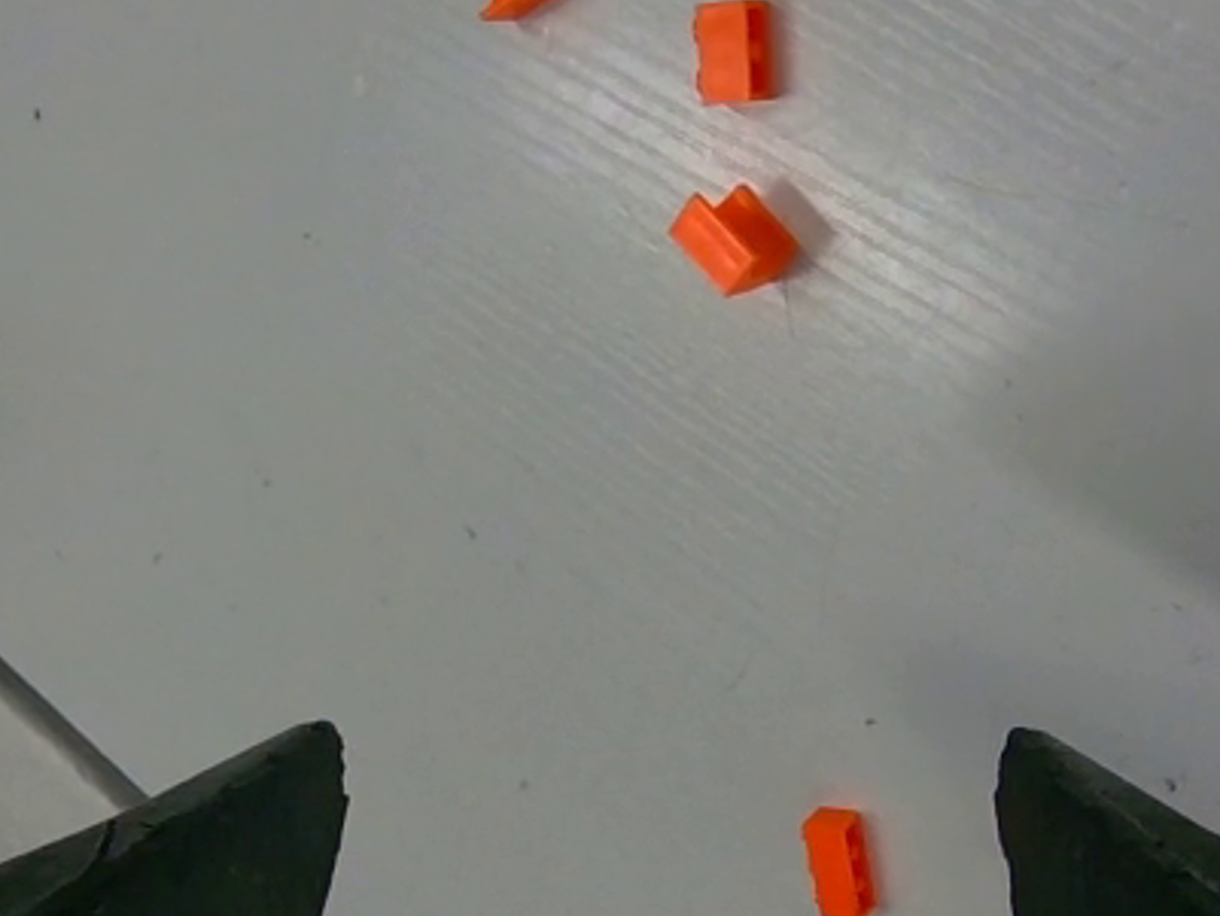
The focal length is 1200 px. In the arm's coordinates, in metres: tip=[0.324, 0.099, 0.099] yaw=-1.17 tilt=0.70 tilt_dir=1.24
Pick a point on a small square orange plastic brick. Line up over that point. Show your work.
Small square orange plastic brick: at (838, 832)
Spot straight below the gripper: (944, 536)
Gap right in the image ~ -0.015 m
Gap up in the image ~ -0.067 m
Image right, in the arm's axes = (cos(yaw), sin(yaw)) = (cos(-1.17), sin(-1.17)) = (0.390, -0.921)
Image up, in the arm's axes = (-sin(yaw), cos(yaw)) = (0.921, 0.390)
Move = gap right * image right + gap up * image up = -0.015 * (0.390, -0.921) + (-0.067) * (0.921, 0.390) = (-0.068, -0.012) m
Target = tip + move = (0.324, 0.099) + (-0.068, -0.012) = (0.256, 0.087) m
Length of the move = sqrt((-0.068)**2 + (-0.012)**2) = 0.069 m
Lined up before the move (within 0.02 m)? 0.069 >= 0.02, so no
